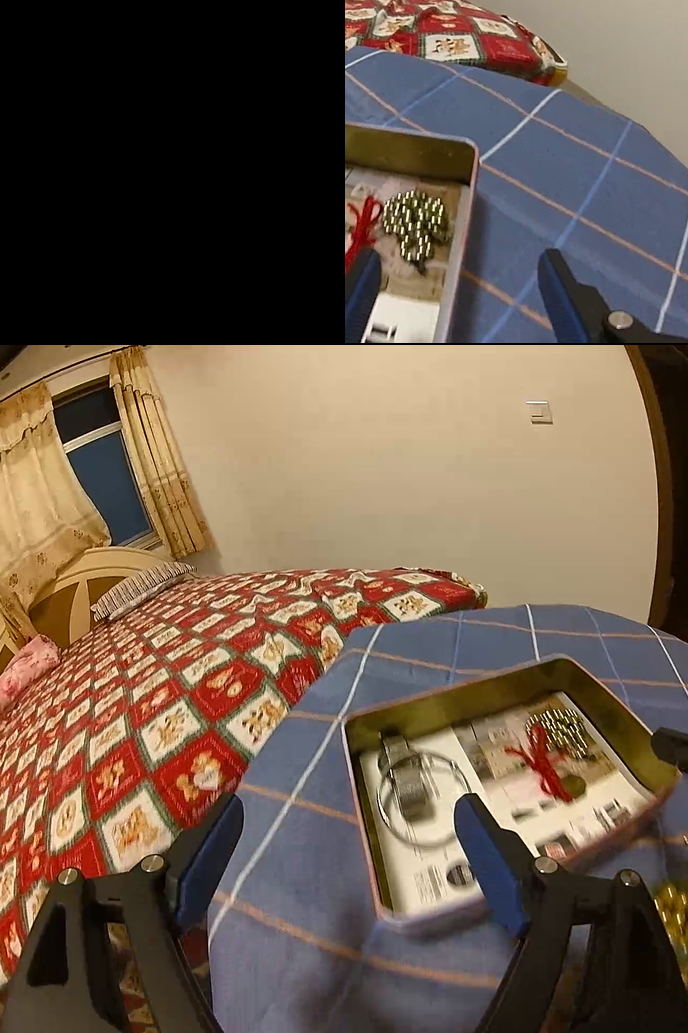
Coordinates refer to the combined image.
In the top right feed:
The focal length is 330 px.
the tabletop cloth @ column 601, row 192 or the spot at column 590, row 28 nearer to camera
The tabletop cloth @ column 601, row 192
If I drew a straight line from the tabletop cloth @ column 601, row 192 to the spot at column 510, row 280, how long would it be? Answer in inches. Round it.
5 in
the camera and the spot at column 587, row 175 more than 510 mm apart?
No
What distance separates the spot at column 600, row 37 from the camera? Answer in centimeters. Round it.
135 cm
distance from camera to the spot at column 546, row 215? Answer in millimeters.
246 mm
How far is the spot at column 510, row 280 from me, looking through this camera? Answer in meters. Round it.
0.20 m
